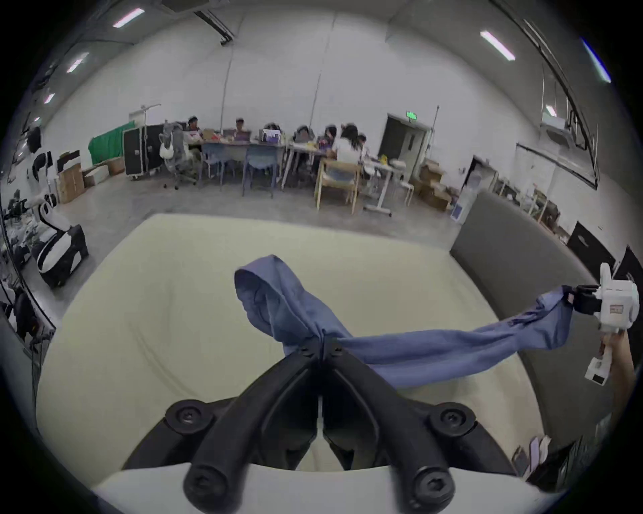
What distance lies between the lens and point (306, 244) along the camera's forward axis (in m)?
0.878

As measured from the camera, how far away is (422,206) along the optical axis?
4180mm

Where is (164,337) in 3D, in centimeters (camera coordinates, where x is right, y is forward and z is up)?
(-43.6, 37.9, -22.2)

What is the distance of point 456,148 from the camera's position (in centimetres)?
468.5

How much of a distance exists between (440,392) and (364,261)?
2.009ft

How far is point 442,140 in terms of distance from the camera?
4.574 metres

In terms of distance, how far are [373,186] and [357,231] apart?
2084 millimetres

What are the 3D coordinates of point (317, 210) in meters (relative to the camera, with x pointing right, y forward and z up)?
(-0.059, 2.516, 0.637)

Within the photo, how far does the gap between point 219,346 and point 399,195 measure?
16.410 feet

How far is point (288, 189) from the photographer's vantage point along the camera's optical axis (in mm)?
3120

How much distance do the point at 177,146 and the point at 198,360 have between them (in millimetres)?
3275

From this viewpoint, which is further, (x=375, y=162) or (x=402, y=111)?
(x=402, y=111)

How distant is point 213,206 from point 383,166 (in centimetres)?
239.0

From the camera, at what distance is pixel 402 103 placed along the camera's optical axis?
3966 mm

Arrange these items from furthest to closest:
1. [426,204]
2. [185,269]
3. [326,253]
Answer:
1. [426,204]
2. [326,253]
3. [185,269]

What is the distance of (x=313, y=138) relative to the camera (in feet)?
11.763

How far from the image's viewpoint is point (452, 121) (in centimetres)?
413.6

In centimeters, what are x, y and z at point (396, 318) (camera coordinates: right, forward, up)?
(25.5, 60.1, -20.7)

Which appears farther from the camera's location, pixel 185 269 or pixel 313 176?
pixel 313 176

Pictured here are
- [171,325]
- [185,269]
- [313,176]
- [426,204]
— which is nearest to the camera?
[171,325]

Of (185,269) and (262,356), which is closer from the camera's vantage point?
(262,356)

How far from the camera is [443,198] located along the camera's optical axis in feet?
13.776

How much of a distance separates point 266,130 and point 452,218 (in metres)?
4.644
